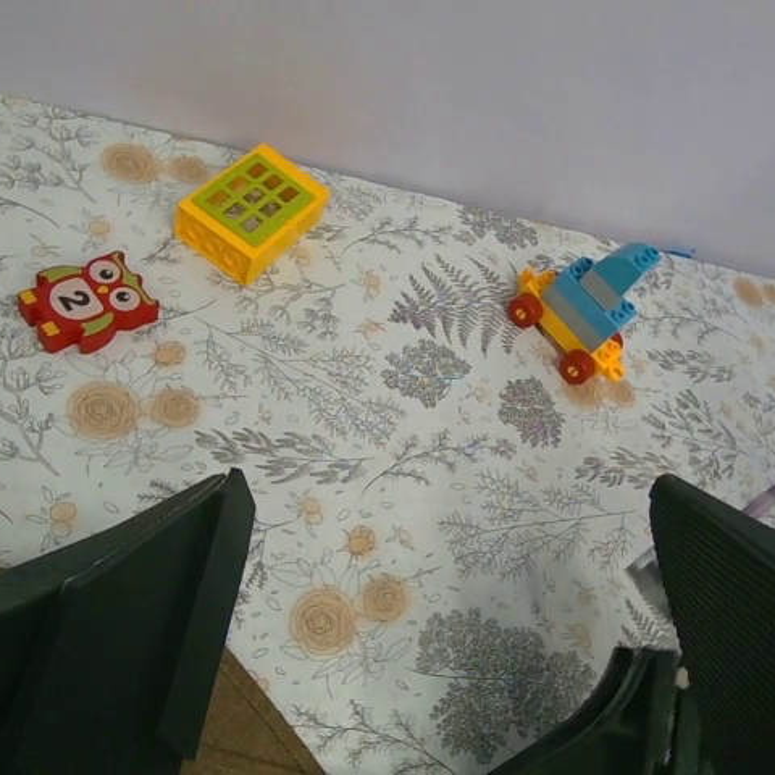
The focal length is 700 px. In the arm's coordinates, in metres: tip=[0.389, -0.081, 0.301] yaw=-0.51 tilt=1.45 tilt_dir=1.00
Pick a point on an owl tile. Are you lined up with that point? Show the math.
Owl tile: at (87, 301)
Spot straight below the gripper: (238, 691)
Gap right in the image: about -0.127 m
Gap up in the image: about 0.211 m
Image right, in the arm's axes = (cos(yaw), sin(yaw)) = (cos(-0.51), sin(-0.51)) = (0.873, -0.488)
Image up, in the arm's axes = (-sin(yaw), cos(yaw)) = (0.488, 0.873)
Move = gap right * image right + gap up * image up = -0.127 * (0.873, -0.488) + 0.211 * (0.488, 0.873) = (-0.008, 0.246) m
Target = tip + move = (0.389, -0.081) + (-0.008, 0.246) = (0.381, 0.165) m
Distance to move = sqrt((-0.008)^2 + 0.246^2) = 0.246 m
Lined up (within 0.02 m)? 0.246 >= 0.02, so no
